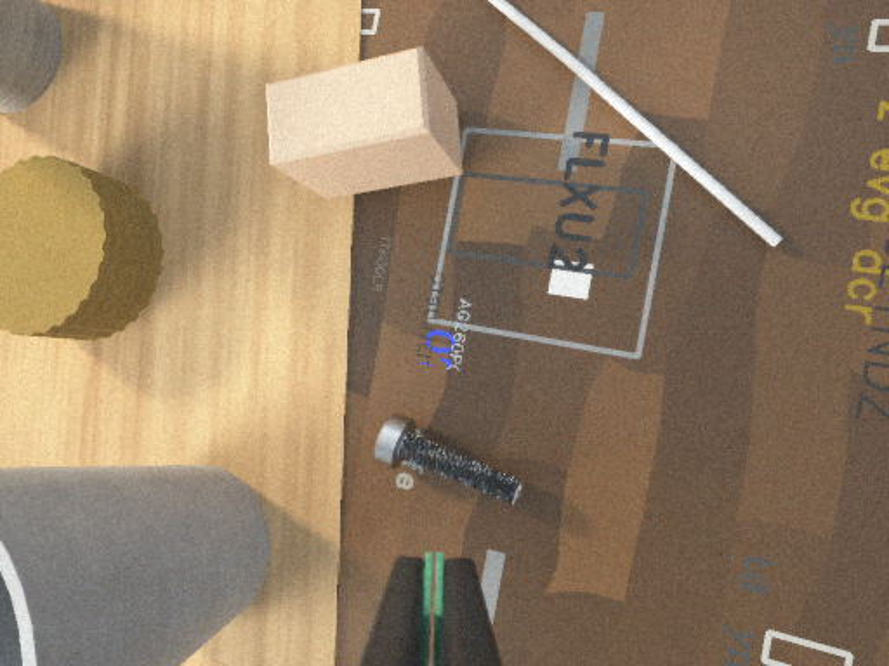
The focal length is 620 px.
[request] If the end effector travels 9 cm straight along where it's pointed, does it stop short of the bolt near (441, 460)? True or false?
[reply] false
[request] Fingertips: closer than 11 cm to the cup near (124, 562)? True or false?
[reply] true
[request] For alignment with the block near (365, 125), is a left correction of the hand required? True or false?
[reply] true
[request] For the next grasp on the cap near (73, 250), shift left or shift right?
[reply] left
[request] How much must you move, and which ways, to put your fingers on the surface at (837, 61), in cm?
[reply] 10.4 cm right, then 9.2 cm up, then 8.7 cm forward
[request] What's the spacing between the jaw tips and the surface at (754, 391), in cm?
[reply] 9.8 cm
[request] Where along the depth axis is the block near (365, 125), counting from the camera, in cm?
[reply] 15.7 cm
